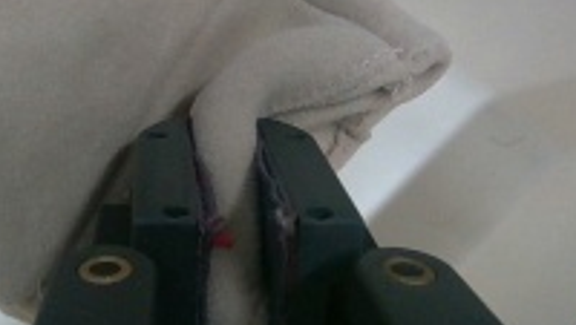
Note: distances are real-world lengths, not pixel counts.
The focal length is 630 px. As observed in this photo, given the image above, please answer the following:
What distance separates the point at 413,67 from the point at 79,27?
7.0 centimetres

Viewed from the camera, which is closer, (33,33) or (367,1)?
(33,33)

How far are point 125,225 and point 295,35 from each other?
0.060m

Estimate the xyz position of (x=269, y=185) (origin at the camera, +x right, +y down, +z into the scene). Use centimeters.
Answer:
(-0.3, 0.3, 8.8)

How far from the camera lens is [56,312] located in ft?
0.198

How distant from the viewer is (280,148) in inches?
3.83

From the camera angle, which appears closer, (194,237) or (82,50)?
(194,237)

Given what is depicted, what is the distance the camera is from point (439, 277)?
0.243 feet

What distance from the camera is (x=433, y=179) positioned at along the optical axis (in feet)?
0.635

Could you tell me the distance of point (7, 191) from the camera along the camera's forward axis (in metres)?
0.105

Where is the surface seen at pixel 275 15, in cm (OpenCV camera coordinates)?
(-0.3, -3.1, 13.3)

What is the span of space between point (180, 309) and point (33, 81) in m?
0.053

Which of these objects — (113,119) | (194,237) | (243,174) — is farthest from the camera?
(113,119)

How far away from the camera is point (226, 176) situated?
95mm

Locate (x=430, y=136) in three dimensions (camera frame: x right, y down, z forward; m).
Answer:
(0.041, -0.008, 0.198)

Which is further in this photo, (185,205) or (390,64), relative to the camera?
(390,64)

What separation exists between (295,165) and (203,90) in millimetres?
35

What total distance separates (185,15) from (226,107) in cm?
2.6

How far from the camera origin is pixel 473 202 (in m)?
0.193

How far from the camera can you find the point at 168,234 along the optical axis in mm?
75

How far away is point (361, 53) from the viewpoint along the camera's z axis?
0.419 feet

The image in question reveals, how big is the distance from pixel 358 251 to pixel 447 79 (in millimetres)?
137

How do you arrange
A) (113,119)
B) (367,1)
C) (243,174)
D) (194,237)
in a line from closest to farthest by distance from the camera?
(194,237)
(243,174)
(113,119)
(367,1)
